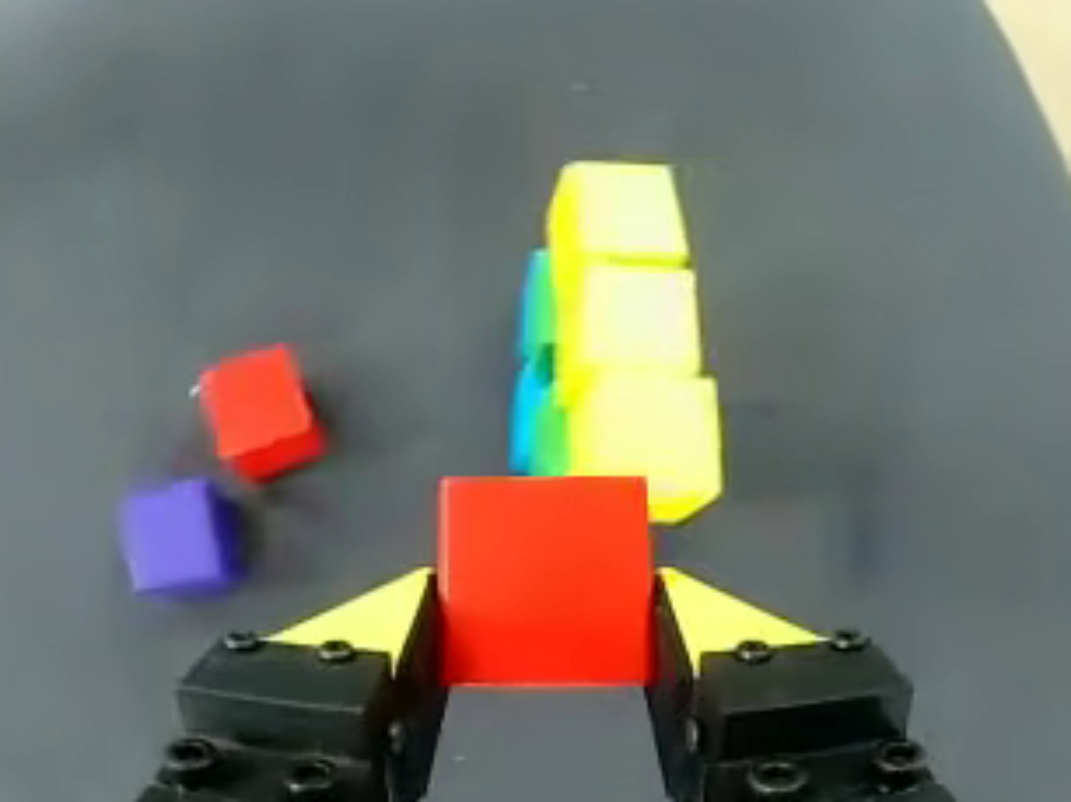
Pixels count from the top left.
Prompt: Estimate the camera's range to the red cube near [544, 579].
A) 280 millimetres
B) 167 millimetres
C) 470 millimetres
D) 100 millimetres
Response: D

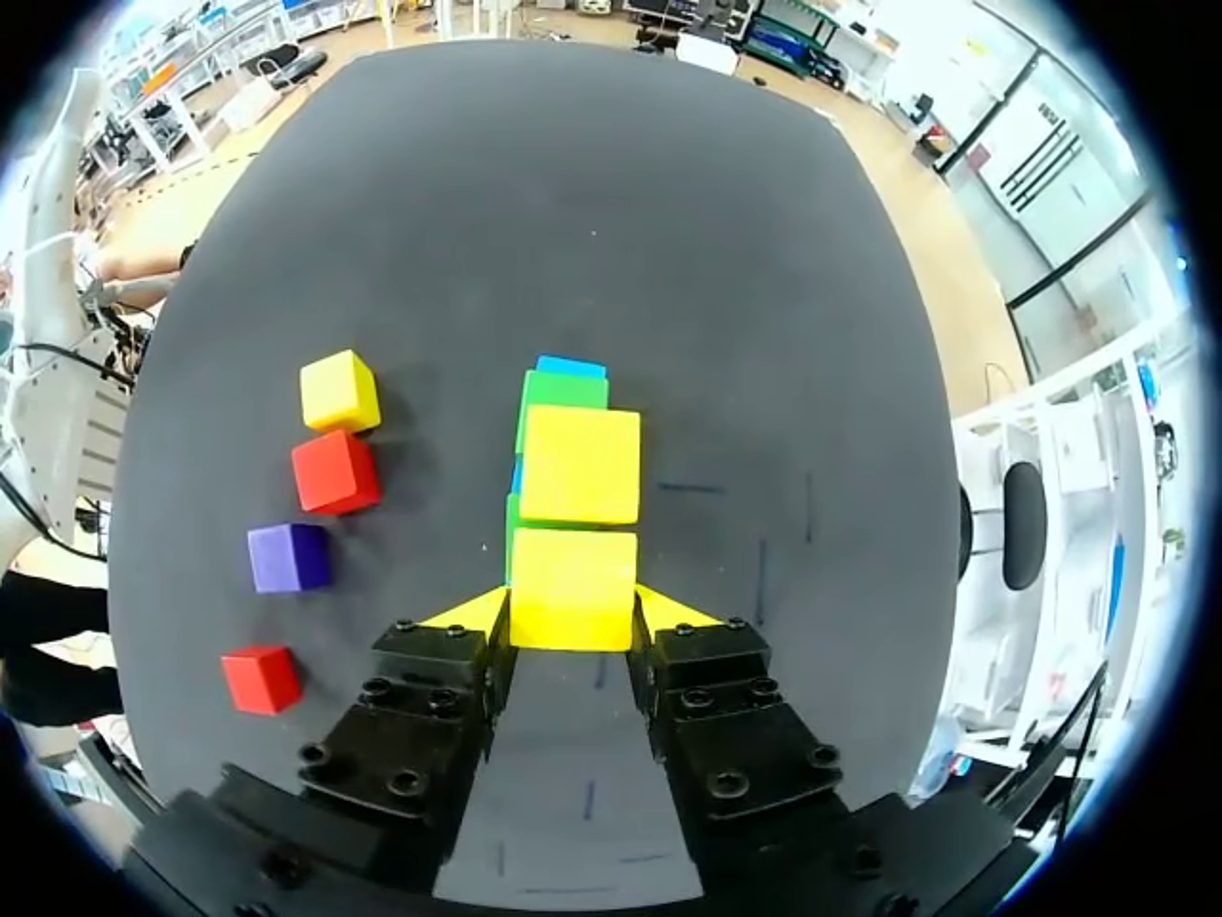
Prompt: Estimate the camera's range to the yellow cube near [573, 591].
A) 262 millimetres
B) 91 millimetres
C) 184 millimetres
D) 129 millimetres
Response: B

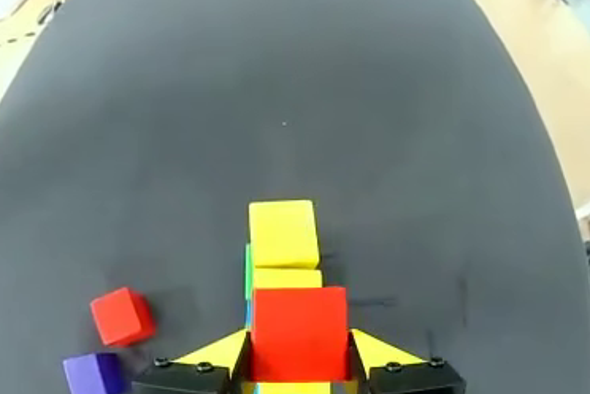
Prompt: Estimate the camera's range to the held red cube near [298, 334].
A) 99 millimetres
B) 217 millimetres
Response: A

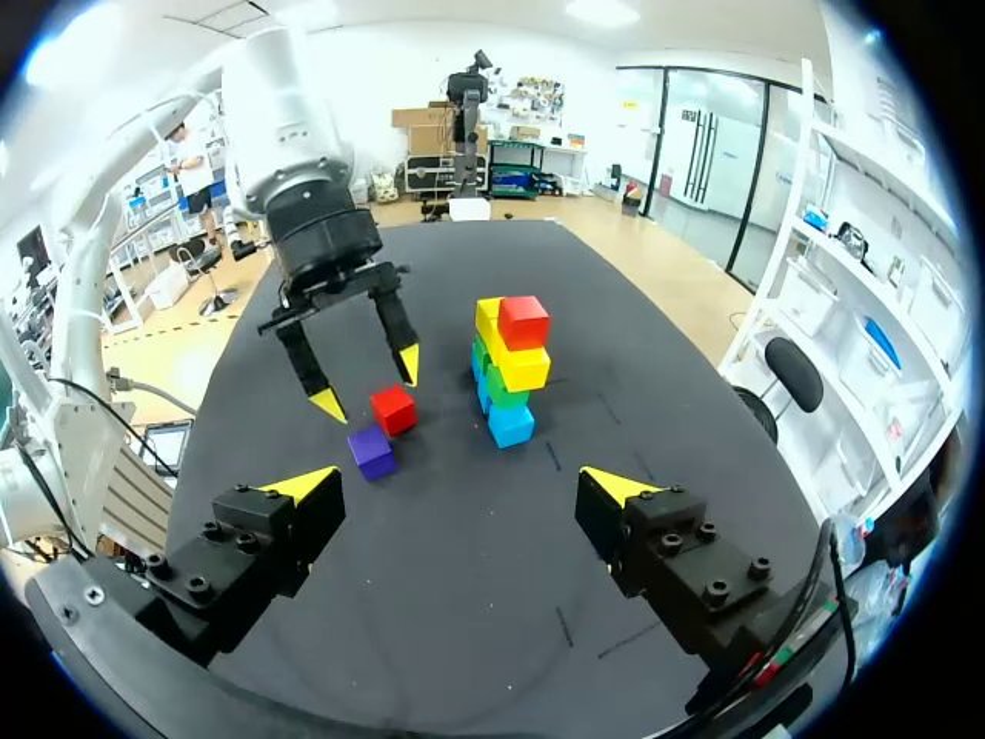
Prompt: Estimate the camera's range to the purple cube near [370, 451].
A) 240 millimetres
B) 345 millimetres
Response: A

